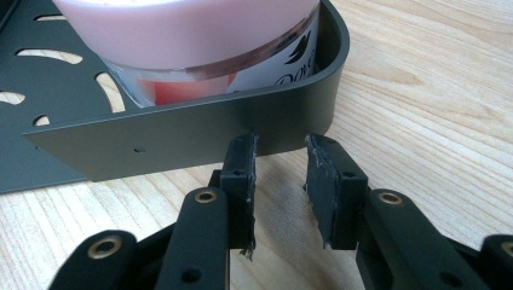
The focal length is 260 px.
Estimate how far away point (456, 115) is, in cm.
12.1
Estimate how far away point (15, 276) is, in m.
0.105
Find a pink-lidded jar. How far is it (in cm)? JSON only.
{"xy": [184, 50], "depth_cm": 7.2}
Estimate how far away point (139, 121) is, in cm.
9.0
